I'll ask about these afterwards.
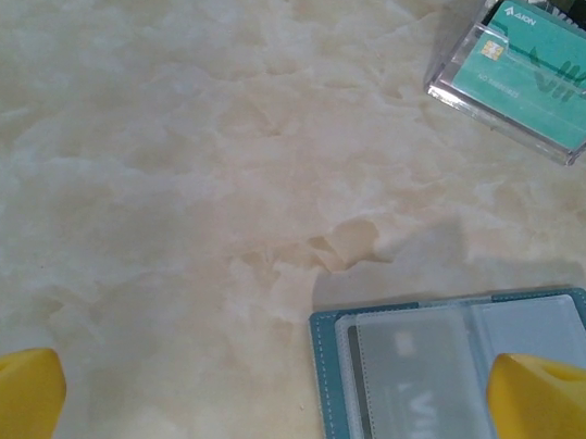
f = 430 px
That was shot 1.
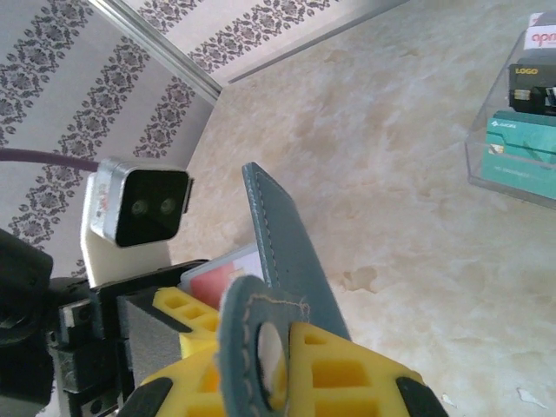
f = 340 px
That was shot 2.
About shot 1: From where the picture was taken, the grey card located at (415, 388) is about 199 millimeters away.
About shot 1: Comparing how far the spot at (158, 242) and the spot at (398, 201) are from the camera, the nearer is the spot at (158, 242).
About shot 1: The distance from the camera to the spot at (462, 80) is 272 millimeters.
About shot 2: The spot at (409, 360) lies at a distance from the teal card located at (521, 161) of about 185 millimeters.
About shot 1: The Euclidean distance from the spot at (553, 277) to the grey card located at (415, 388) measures 112 millimeters.
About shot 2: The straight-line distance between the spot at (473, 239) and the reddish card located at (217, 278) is 236 millimeters.
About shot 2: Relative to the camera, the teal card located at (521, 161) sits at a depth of 266 millimeters.
